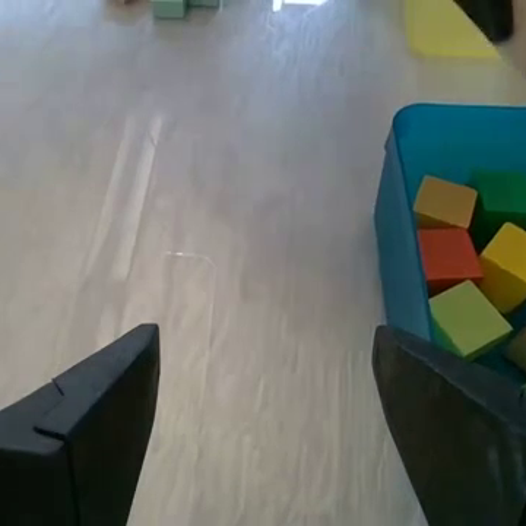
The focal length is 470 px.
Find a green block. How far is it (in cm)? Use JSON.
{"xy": [471, 326], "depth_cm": 21.6}
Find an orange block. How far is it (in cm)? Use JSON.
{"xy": [447, 250], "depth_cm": 23.9}
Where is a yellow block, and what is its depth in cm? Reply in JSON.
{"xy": [519, 257], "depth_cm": 23.4}
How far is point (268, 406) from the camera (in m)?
0.235
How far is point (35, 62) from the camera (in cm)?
39.4
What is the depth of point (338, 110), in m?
0.352
